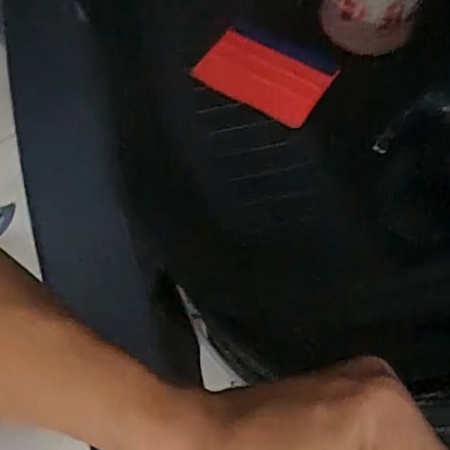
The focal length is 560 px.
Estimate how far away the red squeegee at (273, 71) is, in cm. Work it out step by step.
Opposite edges: (212, 46), (321, 97)
True span ≈ 9.5 cm
Apparent span = sqrt((321 - 212)^2 + (97 - 46)^2) = 120 px
Distance from the camera = focal length * true span / apparent span = 560 * 9.5 / 120 = 44.3 cm
